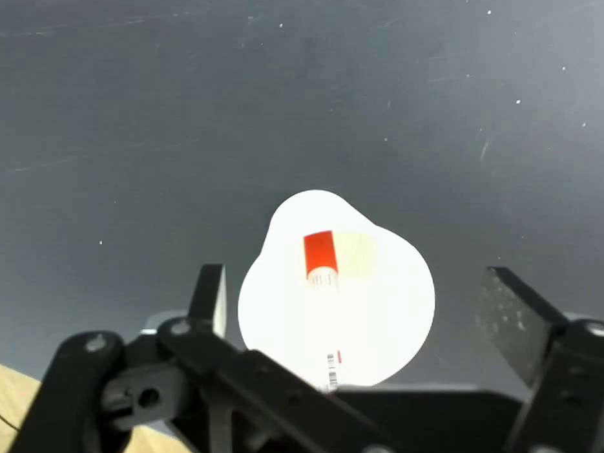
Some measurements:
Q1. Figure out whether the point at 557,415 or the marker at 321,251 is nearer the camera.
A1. The point at 557,415.

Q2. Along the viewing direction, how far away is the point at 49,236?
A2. About 0.310 meters.

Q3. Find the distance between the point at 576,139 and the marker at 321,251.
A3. About 0.180 meters.

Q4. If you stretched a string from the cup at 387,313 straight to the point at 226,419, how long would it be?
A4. About 0.170 meters.

